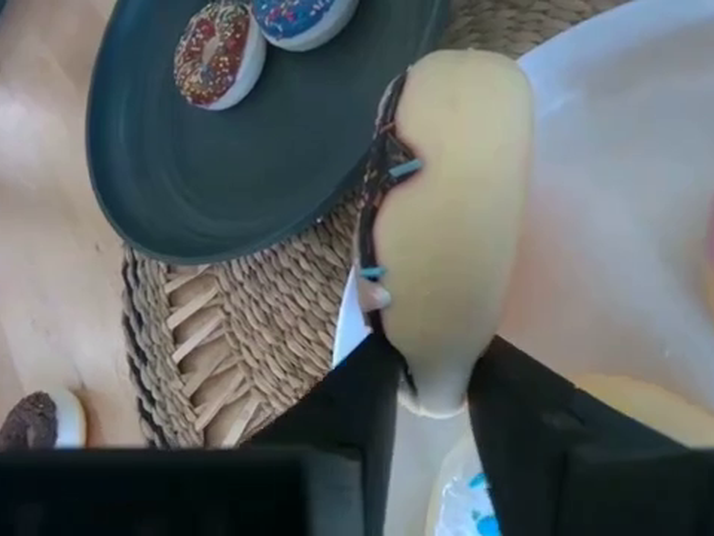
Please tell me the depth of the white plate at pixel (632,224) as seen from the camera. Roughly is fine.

The white plate at pixel (632,224) sits 13 centimeters from the camera.

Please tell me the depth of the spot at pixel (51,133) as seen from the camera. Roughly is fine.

The spot at pixel (51,133) sits 35 centimeters from the camera.

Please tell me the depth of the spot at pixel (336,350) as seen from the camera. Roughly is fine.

The spot at pixel (336,350) sits 15 centimeters from the camera.

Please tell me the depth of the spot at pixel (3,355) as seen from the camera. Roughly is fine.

The spot at pixel (3,355) sits 33 centimeters from the camera.

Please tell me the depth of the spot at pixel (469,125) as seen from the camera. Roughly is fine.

The spot at pixel (469,125) sits 8 centimeters from the camera.

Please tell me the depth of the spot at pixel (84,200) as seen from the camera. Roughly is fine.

The spot at pixel (84,200) sits 31 centimeters from the camera.

